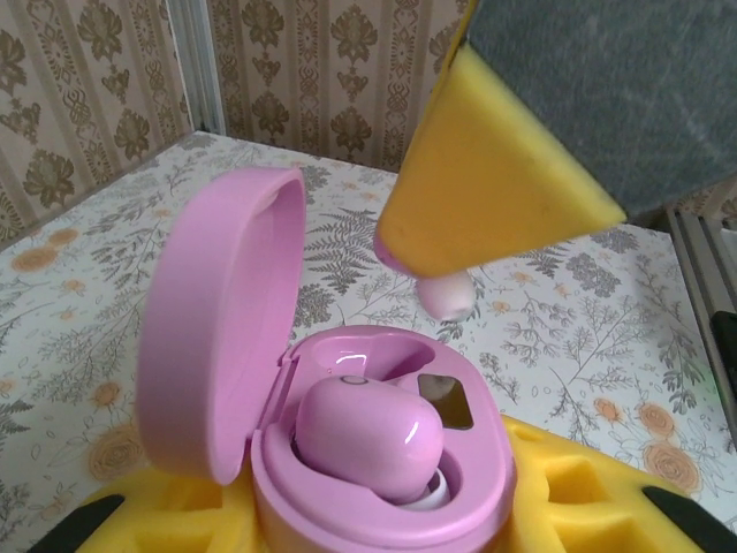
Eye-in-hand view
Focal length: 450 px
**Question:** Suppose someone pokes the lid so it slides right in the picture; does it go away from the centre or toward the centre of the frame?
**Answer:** Toward the centre.

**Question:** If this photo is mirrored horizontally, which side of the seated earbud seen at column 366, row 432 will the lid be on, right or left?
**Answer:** Right.

